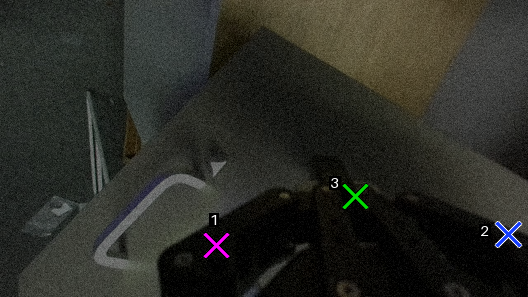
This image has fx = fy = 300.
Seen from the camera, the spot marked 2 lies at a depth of ten centimetres.
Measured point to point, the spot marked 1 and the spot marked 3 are six centimetres apart.
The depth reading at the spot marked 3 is twelve centimetres.
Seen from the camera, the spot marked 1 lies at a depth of nine centimetres.
